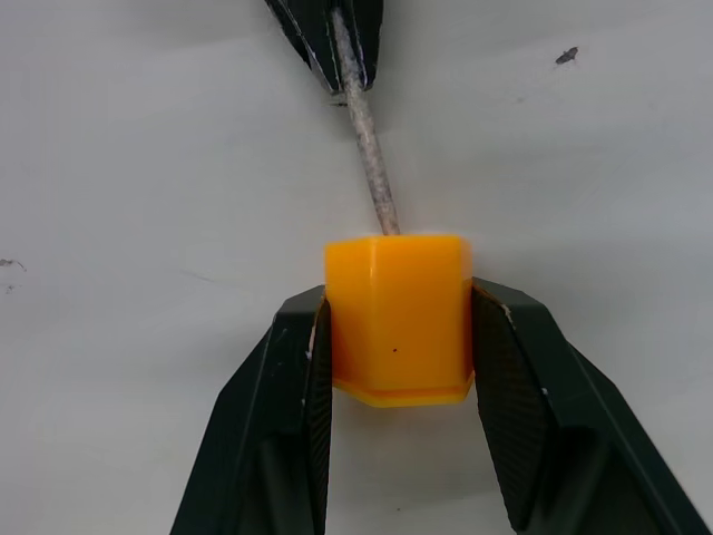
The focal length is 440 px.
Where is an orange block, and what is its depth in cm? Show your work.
Position in the image: (397, 289)
Opposite edges: (397, 237), (404, 405)
Apparent span = √((404 − 397)² + (405 − 237)²) = 168 px
Real span ≈ 3.1 cm
Distance from the camera = focal length × real span ÷ apparent span = 440 × 3.1 ÷ 168 = 8.1 cm
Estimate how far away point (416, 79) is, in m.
0.114
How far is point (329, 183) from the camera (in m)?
0.109
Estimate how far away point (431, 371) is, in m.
0.080
